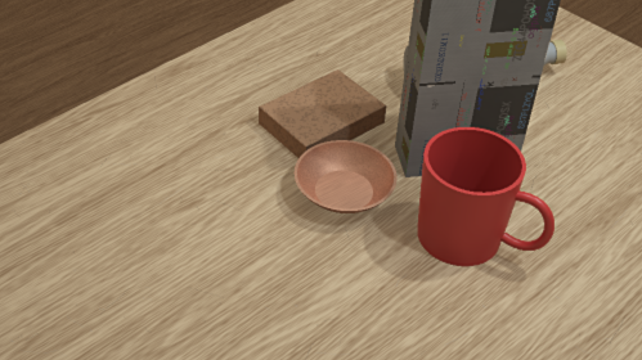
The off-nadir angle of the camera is 46°.
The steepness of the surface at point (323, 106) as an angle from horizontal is 0°.
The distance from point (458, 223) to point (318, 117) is 9.4in.
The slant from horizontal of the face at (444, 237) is 87°.
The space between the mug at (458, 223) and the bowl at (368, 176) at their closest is 1.2in.
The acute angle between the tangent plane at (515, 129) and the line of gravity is 0°.
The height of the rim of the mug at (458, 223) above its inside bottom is 4.0in.
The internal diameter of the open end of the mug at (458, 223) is 3.5in.
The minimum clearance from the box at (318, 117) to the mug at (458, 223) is 5.3in.
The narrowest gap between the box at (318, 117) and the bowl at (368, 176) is 0.4in.
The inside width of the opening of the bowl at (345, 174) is 4.1in.
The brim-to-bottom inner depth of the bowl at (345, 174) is 1.0in.
